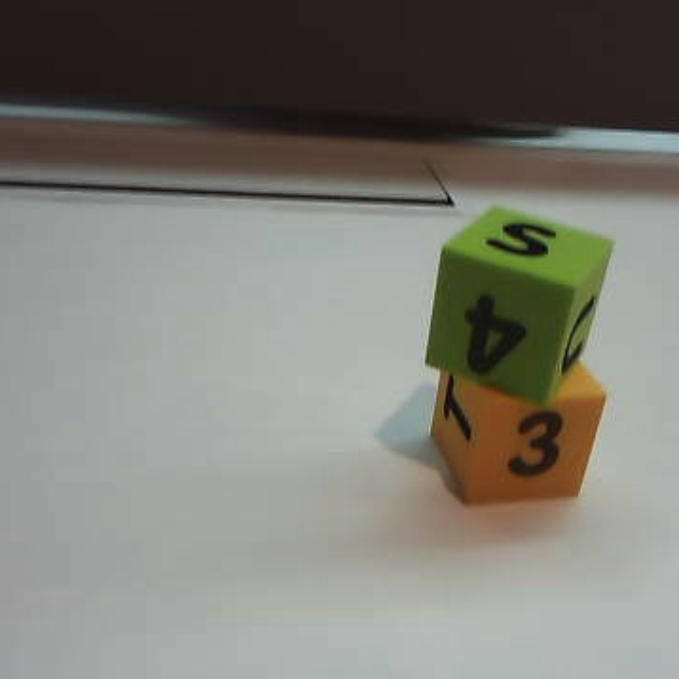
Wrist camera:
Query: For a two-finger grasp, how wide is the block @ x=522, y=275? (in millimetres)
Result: 61 millimeters
